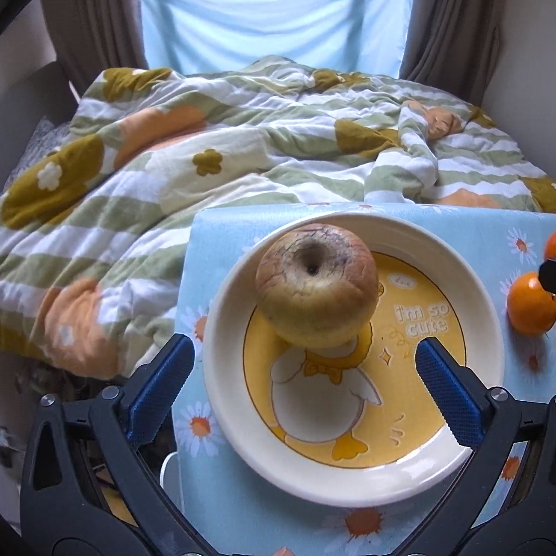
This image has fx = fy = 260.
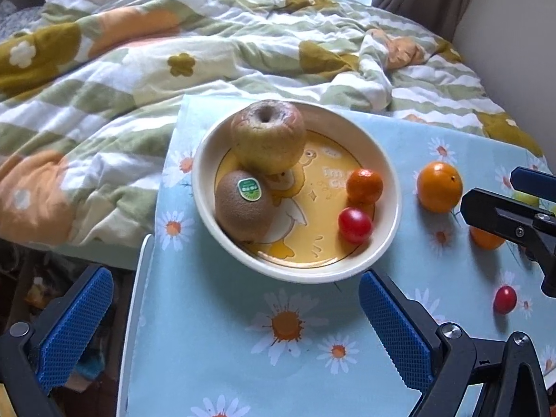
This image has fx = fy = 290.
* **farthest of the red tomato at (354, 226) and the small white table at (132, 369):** The red tomato.
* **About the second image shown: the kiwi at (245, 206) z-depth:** 231 millimetres.
